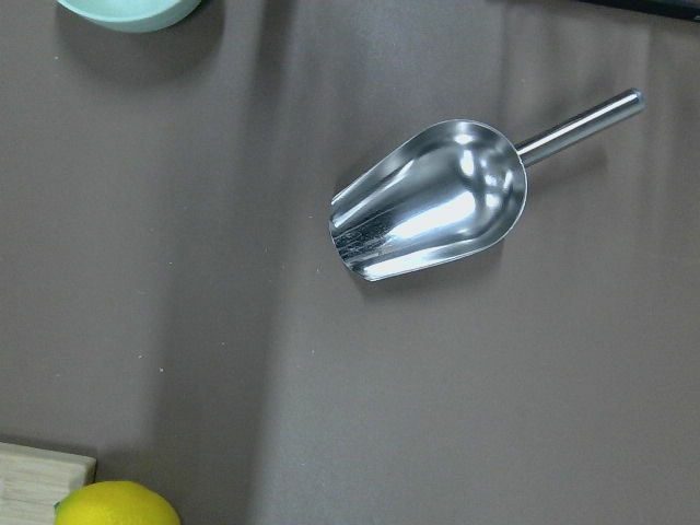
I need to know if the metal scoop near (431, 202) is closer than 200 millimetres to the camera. no
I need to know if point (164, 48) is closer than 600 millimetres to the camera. yes
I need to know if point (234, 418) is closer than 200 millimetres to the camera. no
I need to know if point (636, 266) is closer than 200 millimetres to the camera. no
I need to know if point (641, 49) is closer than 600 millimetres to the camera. yes
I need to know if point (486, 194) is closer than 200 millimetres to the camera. no
